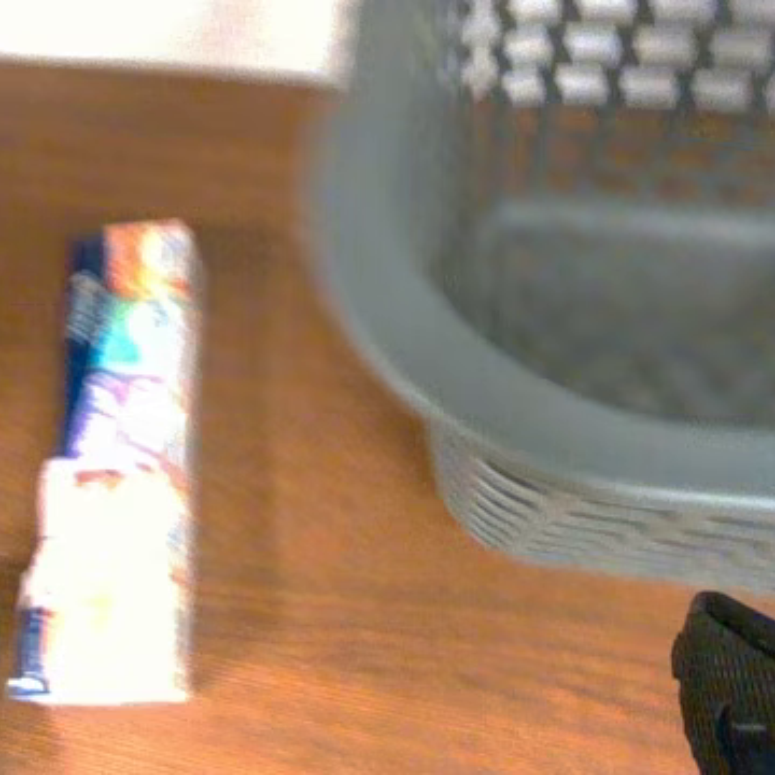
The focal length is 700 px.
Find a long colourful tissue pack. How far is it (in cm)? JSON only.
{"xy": [108, 578], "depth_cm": 33.5}
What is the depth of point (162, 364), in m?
0.386
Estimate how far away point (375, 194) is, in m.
0.144
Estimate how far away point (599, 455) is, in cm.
12.1
